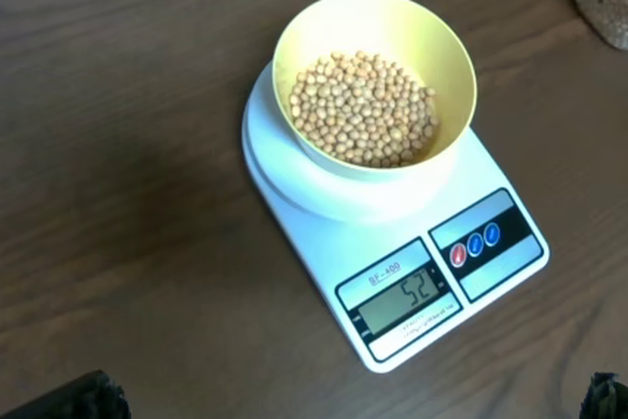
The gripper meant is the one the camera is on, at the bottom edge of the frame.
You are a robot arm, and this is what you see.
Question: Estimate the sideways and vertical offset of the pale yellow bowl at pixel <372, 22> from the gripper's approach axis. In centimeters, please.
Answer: right: 0.9 cm; up: 6.1 cm

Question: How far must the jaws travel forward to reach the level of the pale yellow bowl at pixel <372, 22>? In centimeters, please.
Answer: 26.2 cm

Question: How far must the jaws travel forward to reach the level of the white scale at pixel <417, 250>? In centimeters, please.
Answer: 20.7 cm

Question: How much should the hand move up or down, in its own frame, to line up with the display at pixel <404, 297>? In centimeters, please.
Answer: down: 9.6 cm

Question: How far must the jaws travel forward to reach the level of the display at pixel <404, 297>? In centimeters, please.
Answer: 18.7 cm

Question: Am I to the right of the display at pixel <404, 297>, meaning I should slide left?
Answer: no

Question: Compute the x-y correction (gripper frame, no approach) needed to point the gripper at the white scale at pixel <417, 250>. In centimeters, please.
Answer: right: 3.9 cm; down: 7.3 cm

